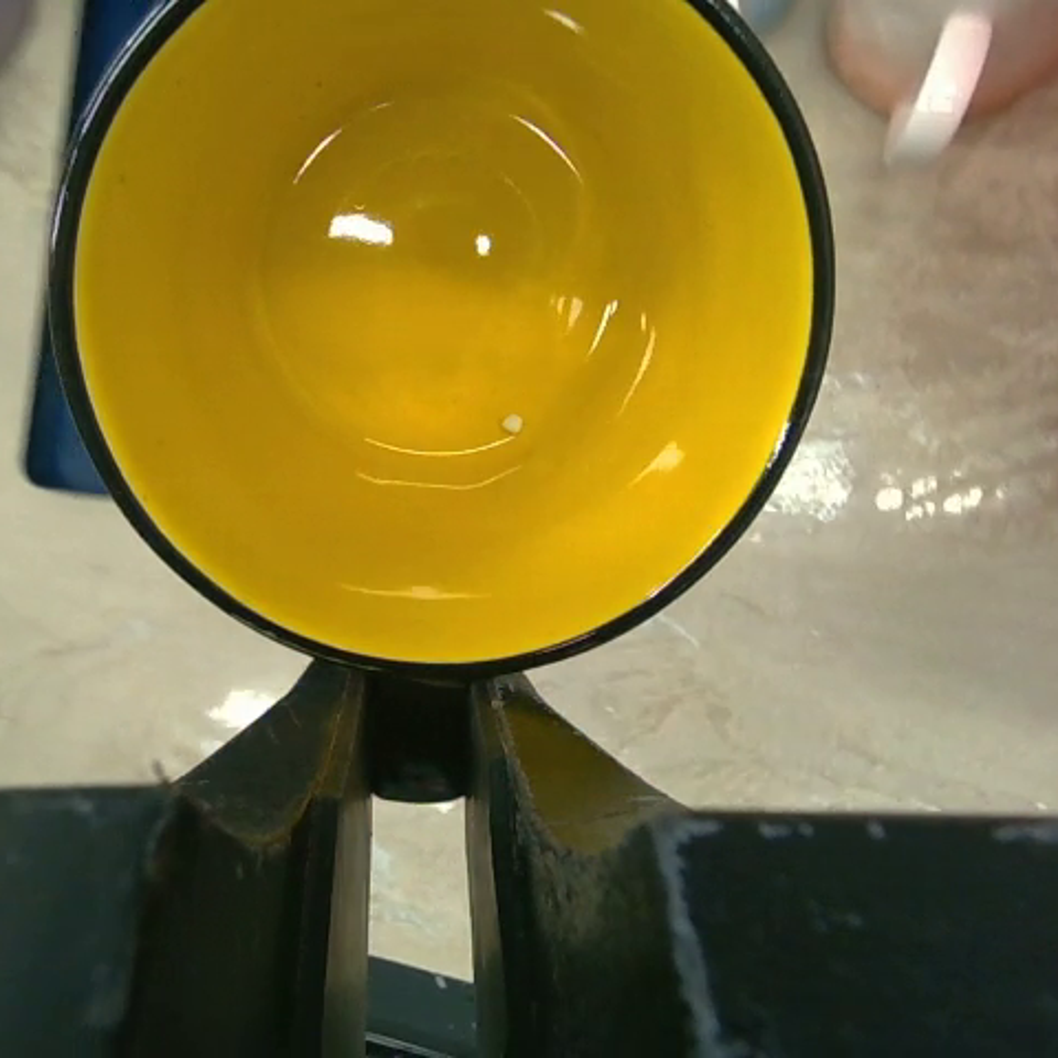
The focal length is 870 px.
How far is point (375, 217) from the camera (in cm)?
12.7
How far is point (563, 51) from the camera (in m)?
0.10
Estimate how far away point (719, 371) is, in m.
0.11
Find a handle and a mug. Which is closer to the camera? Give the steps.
Handle: at (929, 120), depth ≈ 26.0 cm
Mug: at (444, 292), depth ≈ 13.0 cm
Compare the depths: 13.0 < 26.0
Answer: mug
